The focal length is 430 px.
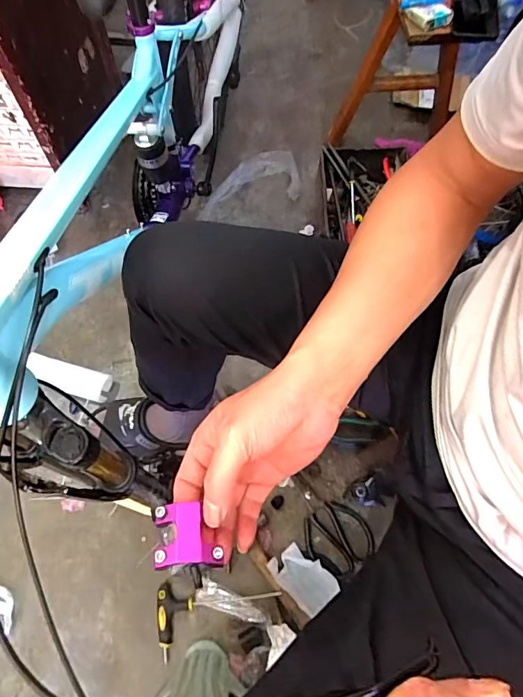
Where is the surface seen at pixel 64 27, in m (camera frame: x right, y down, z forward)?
(-0.438, -0.714, 0.827)

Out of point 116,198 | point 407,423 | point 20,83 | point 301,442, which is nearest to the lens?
point 301,442

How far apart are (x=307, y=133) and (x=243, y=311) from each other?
1.085m

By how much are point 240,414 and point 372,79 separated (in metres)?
0.992

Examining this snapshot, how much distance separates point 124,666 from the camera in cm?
76.0

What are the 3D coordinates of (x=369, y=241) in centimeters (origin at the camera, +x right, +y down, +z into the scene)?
(9.2, -9.6, 38.2)

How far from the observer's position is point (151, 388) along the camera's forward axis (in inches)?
26.39

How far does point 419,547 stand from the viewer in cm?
52.2

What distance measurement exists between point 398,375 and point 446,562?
19.1 centimetres

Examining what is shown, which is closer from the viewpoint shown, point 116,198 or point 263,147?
point 116,198

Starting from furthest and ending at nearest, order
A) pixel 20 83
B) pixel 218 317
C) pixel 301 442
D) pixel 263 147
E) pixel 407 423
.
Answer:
pixel 263 147 > pixel 20 83 > pixel 407 423 > pixel 218 317 > pixel 301 442

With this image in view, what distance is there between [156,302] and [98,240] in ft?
2.645

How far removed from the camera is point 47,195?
42.6cm

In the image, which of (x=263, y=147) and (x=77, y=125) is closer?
(x=77, y=125)

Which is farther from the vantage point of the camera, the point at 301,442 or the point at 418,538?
the point at 418,538

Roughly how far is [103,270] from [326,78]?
1208 millimetres

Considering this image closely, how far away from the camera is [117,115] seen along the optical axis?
21.10 inches

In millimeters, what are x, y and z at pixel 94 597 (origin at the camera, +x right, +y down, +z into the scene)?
(-293, 420, 789)

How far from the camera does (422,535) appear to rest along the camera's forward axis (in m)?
0.527

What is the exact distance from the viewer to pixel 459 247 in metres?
0.384

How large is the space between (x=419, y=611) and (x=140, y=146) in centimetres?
69.5

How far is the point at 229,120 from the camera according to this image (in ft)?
3.916

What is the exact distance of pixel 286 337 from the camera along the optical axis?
0.461 metres
